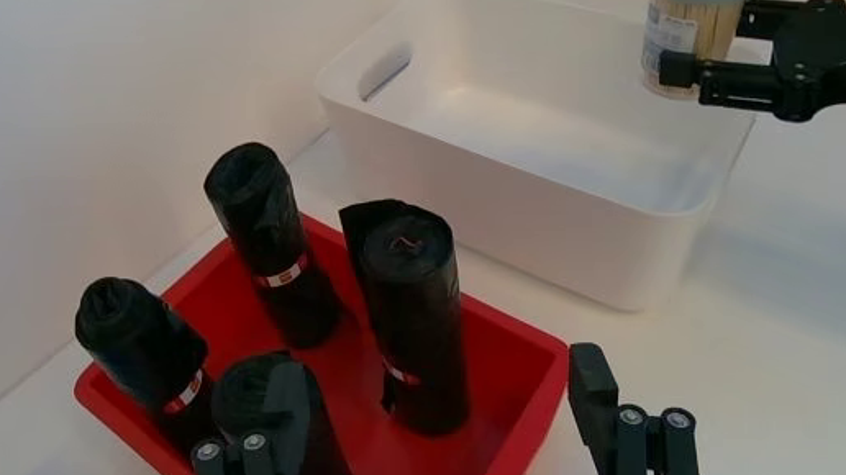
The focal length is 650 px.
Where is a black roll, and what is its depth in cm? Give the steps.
Location: (402, 249)
Opposite edges: (371, 325), (459, 305)
Span in the image = √((459 − 371)² + (325 − 305)²) = 90 px
Physical span ≈ 4.5 cm
Depth = focal length × physical span / span in the image = 650 × 4.5 / 90 = 32.5 cm
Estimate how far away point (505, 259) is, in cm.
48.3
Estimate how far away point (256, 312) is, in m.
0.48
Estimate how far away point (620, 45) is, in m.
0.53
